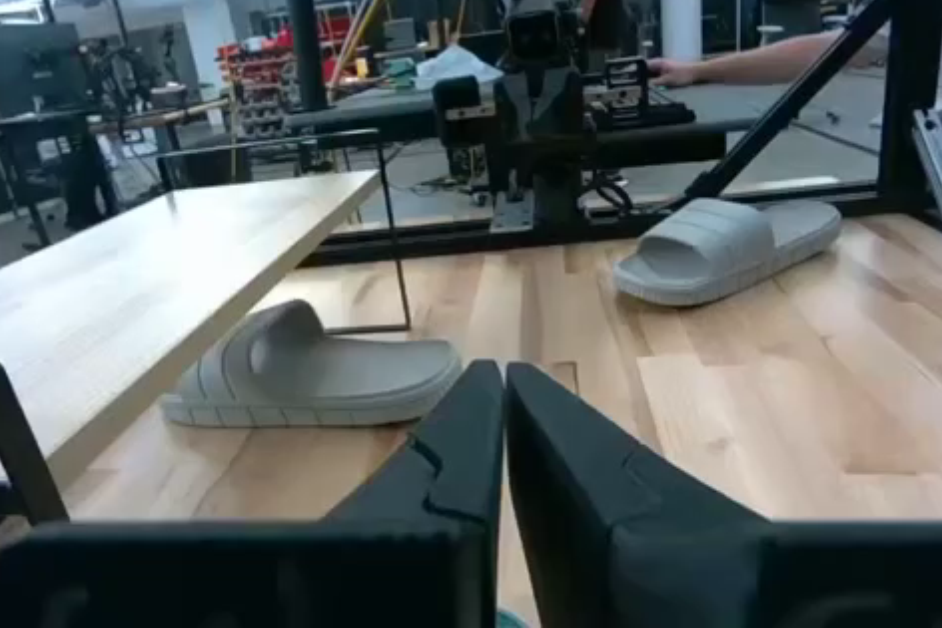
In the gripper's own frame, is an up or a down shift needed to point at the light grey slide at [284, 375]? Move down.
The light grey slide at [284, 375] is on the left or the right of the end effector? Easy: left.
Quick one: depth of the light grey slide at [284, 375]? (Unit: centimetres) 44.5 centimeters, roughly.
